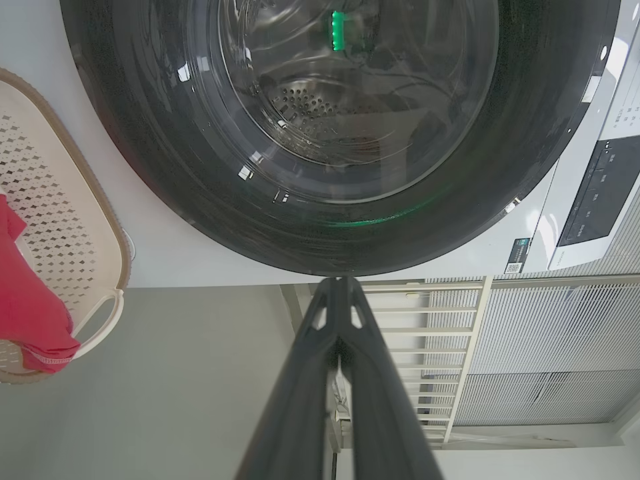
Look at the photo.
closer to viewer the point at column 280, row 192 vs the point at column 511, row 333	The point at column 280, row 192
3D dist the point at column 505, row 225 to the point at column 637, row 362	2494 mm
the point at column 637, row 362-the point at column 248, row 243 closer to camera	The point at column 248, row 243
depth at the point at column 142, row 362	724 mm
